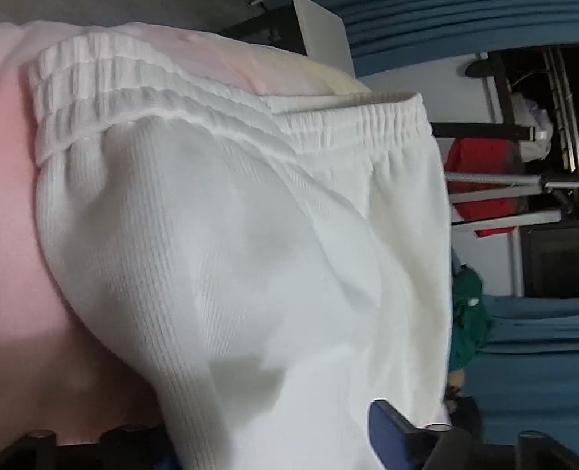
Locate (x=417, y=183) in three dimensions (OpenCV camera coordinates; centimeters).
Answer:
(11.6, -5.0, 38.9)

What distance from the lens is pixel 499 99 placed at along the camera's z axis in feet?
5.743

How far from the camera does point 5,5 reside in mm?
772

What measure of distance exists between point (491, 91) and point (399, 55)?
17.40 inches

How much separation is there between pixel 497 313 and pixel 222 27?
5.878 feet

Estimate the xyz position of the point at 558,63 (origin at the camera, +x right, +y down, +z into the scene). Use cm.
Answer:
(145.9, -101.4, 194.1)

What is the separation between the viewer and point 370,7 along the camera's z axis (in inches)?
68.91

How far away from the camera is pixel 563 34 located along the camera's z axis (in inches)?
58.15

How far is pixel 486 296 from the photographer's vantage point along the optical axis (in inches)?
78.26

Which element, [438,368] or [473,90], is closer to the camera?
[438,368]

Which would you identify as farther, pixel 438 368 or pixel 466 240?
pixel 466 240

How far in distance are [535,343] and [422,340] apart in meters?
1.836

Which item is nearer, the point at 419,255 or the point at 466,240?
the point at 419,255

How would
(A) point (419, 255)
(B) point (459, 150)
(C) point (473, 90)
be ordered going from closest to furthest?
(A) point (419, 255), (B) point (459, 150), (C) point (473, 90)

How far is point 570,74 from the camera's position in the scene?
6.010ft

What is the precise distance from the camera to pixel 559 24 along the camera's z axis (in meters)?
1.469

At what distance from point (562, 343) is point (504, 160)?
41.56 inches

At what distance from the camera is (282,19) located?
113.7 centimetres

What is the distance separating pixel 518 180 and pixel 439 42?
809 mm

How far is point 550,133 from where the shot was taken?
86.93 inches

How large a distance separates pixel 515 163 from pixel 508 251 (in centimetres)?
61.2

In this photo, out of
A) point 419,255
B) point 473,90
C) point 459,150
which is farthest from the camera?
point 473,90

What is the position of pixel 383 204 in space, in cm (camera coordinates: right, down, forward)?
(8.4, -2.9, 38.7)
